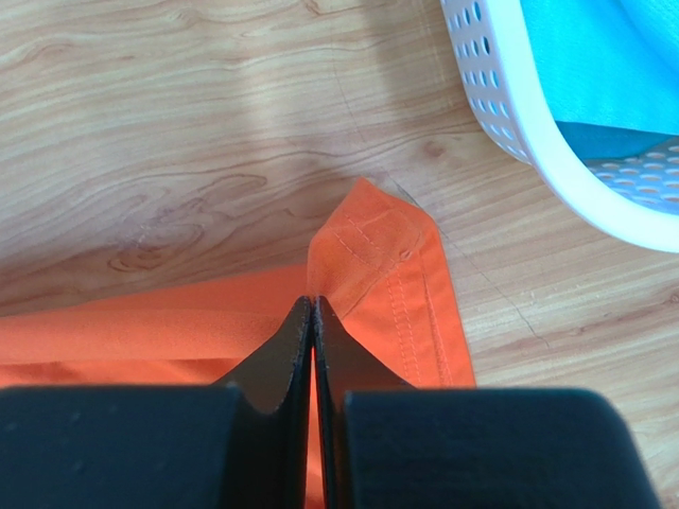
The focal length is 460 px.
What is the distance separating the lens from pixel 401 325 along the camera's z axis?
230 mm

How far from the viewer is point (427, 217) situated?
223 millimetres

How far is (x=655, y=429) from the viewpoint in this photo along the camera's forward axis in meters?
0.27

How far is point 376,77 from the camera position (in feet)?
0.68

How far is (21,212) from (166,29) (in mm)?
103

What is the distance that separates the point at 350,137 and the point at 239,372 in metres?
0.15

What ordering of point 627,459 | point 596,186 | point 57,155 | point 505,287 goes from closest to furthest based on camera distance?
1. point 627,459
2. point 596,186
3. point 57,155
4. point 505,287

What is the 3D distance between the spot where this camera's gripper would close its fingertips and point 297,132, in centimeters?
9.3

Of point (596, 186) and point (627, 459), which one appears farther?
point (596, 186)

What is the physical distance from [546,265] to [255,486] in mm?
224

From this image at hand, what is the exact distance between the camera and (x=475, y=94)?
7.40 inches

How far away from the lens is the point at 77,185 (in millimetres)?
197

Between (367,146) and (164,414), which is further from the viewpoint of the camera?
(367,146)

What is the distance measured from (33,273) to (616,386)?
308 millimetres

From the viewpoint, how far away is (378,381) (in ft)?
0.27

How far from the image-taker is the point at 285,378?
84mm

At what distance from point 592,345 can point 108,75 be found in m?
0.28

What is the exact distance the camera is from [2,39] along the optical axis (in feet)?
0.59

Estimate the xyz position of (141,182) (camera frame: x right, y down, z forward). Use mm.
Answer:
(-89, -32, 201)

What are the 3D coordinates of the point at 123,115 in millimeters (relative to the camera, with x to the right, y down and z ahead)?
(-95, -61, 194)

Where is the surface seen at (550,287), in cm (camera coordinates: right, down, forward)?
(10.9, 1.7, 24.2)

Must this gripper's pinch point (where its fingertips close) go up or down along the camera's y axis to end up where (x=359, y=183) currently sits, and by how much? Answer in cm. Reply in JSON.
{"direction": "up", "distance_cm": 5.0}

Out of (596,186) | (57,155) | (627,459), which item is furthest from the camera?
(57,155)

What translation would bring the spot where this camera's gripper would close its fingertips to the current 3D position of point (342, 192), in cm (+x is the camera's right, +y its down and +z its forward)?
(0.9, -4.6, 6.6)

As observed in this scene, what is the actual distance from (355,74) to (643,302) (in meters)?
0.20

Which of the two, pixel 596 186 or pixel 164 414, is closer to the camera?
pixel 164 414

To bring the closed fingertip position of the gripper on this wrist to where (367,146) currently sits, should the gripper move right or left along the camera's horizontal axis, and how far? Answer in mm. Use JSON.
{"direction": "right", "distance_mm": 21}
